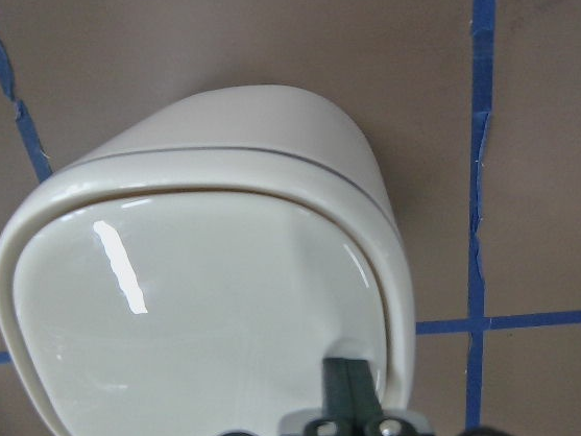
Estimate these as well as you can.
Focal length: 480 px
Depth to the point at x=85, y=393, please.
Depth: 16.0 centimetres.
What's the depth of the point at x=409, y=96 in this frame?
Depth: 24.2 centimetres.
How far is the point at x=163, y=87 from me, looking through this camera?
Depth: 25.1 centimetres.
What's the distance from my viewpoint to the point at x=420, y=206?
About 26.9 centimetres.
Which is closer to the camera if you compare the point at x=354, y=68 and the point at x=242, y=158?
The point at x=242, y=158 is closer.
